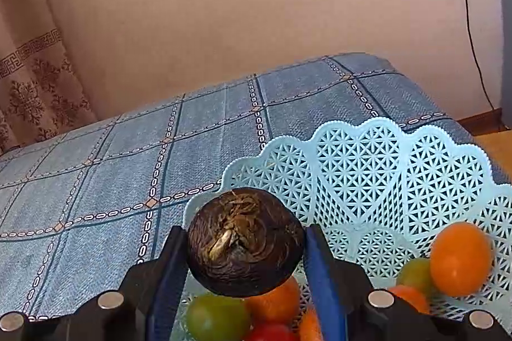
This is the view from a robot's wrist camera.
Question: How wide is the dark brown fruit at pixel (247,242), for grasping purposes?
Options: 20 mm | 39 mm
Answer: 39 mm

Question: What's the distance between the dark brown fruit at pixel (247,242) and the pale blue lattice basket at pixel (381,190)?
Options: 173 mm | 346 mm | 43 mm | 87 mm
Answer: 173 mm

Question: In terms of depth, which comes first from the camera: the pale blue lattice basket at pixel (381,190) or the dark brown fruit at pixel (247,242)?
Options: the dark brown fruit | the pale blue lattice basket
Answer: the dark brown fruit

